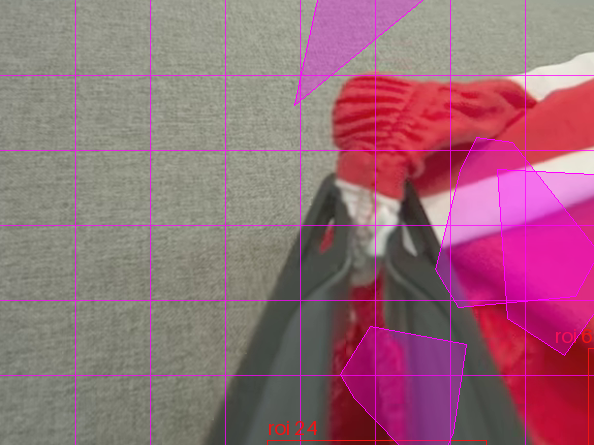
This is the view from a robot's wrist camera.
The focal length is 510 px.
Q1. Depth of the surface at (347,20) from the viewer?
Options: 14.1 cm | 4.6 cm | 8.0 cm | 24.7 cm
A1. 24.7 cm

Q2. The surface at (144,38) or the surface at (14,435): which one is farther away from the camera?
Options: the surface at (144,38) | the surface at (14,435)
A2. the surface at (144,38)

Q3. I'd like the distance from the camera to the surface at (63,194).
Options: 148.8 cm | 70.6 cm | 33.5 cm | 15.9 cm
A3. 15.9 cm

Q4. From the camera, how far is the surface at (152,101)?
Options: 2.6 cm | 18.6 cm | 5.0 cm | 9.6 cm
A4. 18.6 cm

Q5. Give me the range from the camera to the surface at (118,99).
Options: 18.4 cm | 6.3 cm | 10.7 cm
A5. 18.4 cm

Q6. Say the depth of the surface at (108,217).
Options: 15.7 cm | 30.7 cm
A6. 15.7 cm

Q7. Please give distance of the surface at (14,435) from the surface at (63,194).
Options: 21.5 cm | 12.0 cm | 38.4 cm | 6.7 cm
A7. 6.7 cm

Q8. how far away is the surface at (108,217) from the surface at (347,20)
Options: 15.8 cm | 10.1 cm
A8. 15.8 cm

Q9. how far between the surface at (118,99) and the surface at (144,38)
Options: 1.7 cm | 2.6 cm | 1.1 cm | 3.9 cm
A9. 3.9 cm

